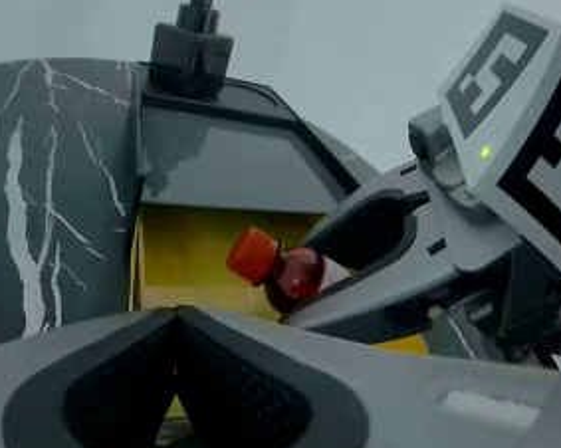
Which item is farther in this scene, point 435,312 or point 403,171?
point 403,171

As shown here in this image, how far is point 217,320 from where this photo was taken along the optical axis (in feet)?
0.346

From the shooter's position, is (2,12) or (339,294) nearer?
(339,294)

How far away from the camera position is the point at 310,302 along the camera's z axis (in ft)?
0.559

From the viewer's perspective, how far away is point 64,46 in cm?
46.1

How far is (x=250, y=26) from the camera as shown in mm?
598

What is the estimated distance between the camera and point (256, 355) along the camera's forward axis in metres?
0.080

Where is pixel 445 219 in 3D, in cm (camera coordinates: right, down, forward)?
(8.0, 0.0, 14.9)

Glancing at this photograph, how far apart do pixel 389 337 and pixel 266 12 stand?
0.693m

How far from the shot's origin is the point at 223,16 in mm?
562

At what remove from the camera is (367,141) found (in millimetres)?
924

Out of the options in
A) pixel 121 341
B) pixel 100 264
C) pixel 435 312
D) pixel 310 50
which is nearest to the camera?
pixel 121 341

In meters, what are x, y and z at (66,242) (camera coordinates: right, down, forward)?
(-0.162, 0.022, 0.194)

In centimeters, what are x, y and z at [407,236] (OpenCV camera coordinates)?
(6.5, 0.8, 16.0)

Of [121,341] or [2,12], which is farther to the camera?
[2,12]

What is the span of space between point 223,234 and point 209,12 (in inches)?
9.17

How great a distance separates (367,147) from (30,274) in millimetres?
933

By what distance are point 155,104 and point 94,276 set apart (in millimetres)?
189

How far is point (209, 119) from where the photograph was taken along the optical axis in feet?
1.005

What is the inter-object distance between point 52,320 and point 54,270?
0.130ft

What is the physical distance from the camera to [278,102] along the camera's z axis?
15.62 inches

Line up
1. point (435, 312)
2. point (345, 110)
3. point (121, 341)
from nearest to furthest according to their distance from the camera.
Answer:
point (121, 341)
point (435, 312)
point (345, 110)

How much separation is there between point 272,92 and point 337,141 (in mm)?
230
